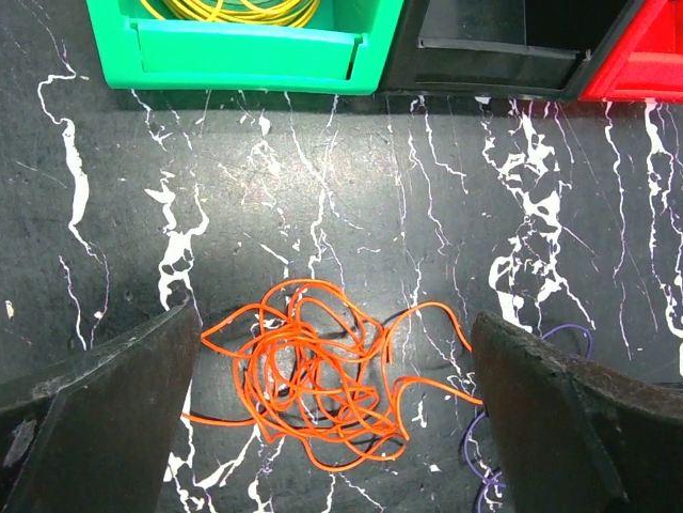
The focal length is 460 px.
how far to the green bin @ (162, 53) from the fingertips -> It measures 12.7 centimeters.
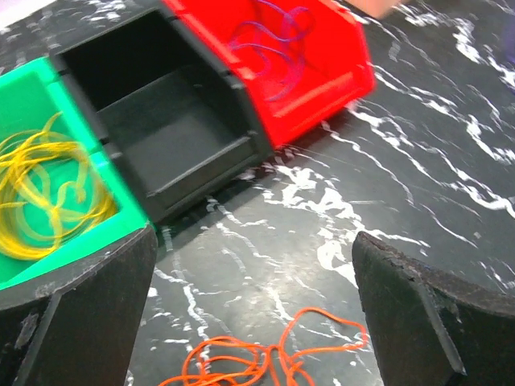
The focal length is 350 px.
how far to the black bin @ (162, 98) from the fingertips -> It measures 27.5 centimeters.
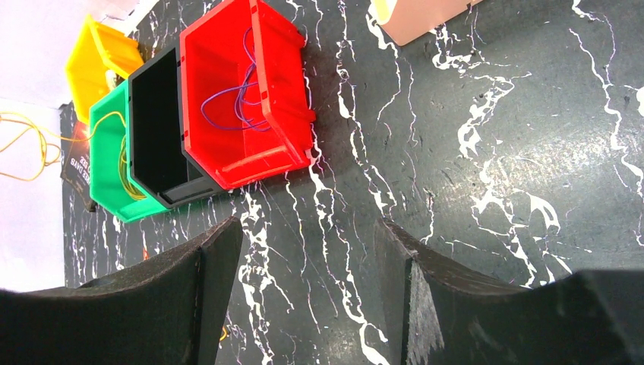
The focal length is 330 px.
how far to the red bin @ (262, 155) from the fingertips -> It measures 19.5 centimeters.
